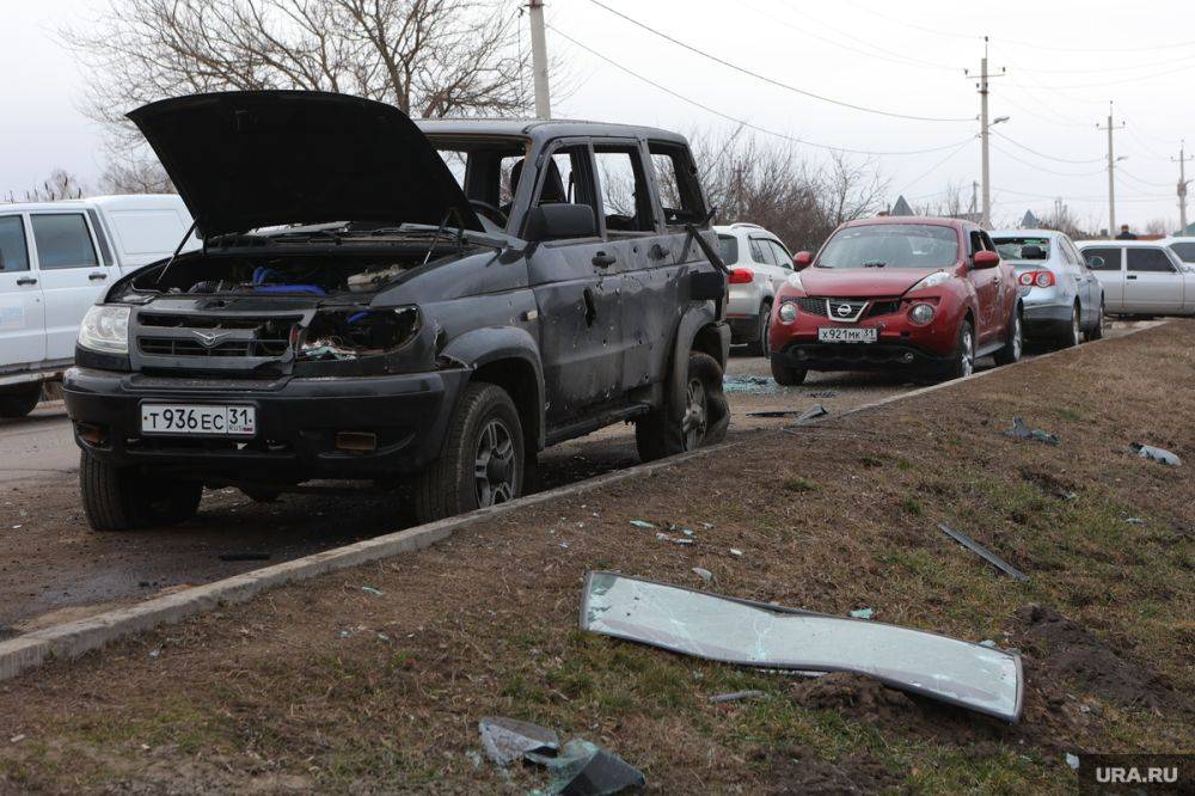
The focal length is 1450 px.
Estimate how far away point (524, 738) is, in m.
3.830
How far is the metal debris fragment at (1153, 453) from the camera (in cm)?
1046.1
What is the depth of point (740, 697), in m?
4.371
